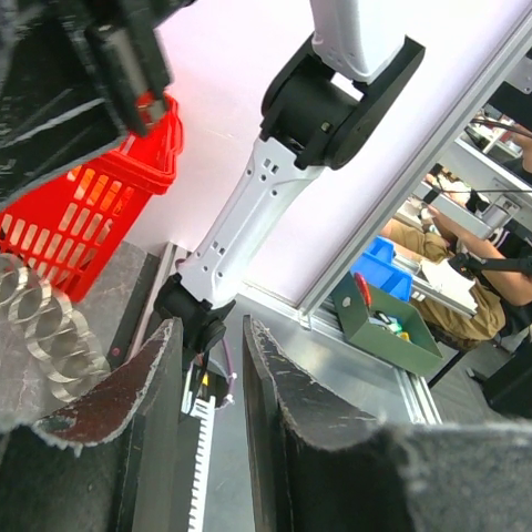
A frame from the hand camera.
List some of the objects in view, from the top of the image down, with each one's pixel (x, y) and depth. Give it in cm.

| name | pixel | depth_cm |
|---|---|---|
| blue plastic bin | [375, 265] | 104.1 |
| green box | [420, 356] | 90.0 |

